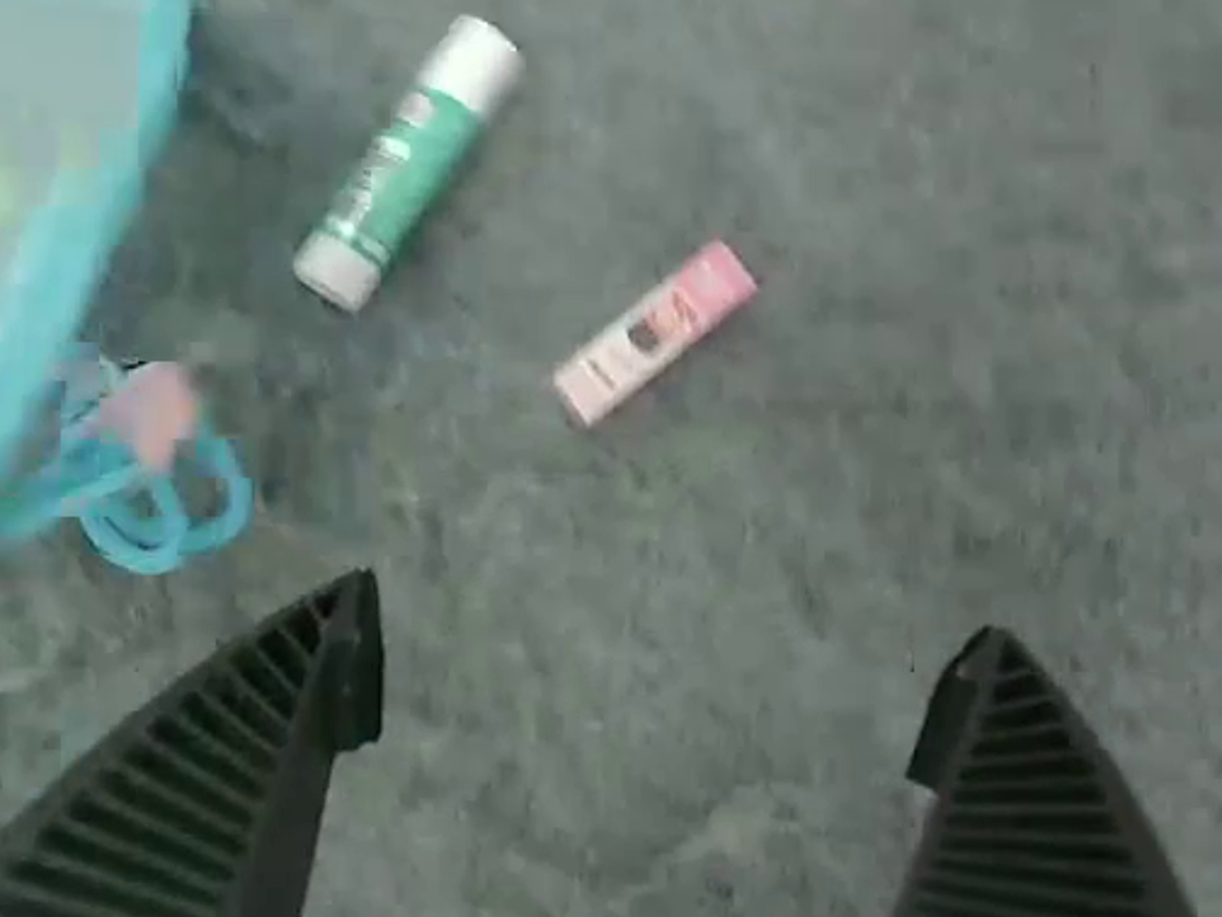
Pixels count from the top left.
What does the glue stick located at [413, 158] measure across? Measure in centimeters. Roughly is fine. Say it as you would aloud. two centimetres
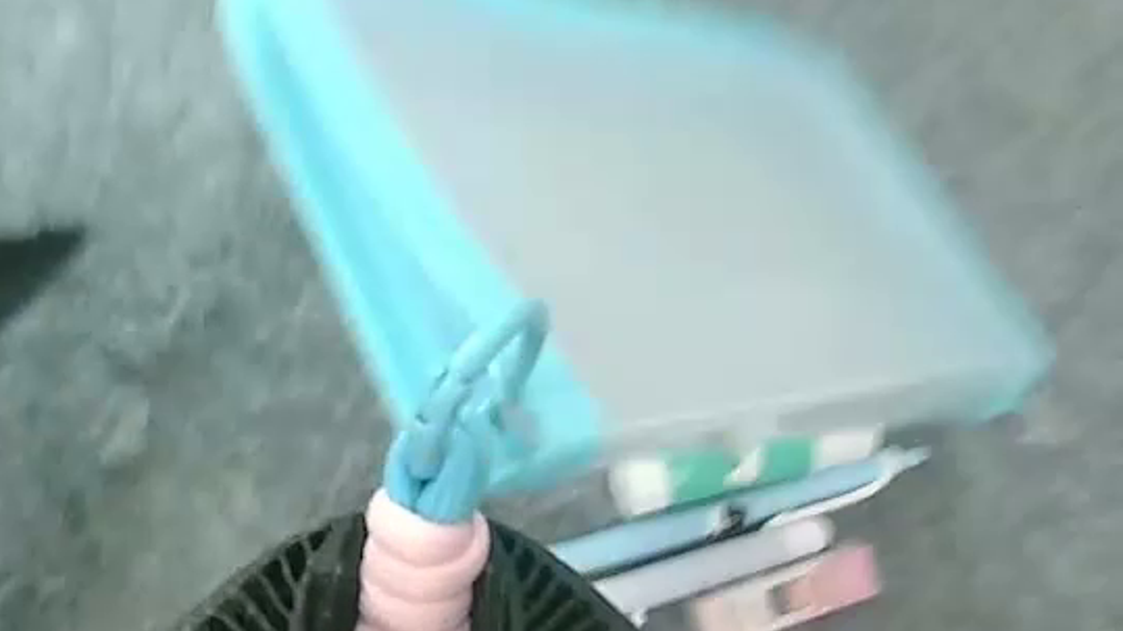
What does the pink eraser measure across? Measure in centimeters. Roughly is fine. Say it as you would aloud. two centimetres
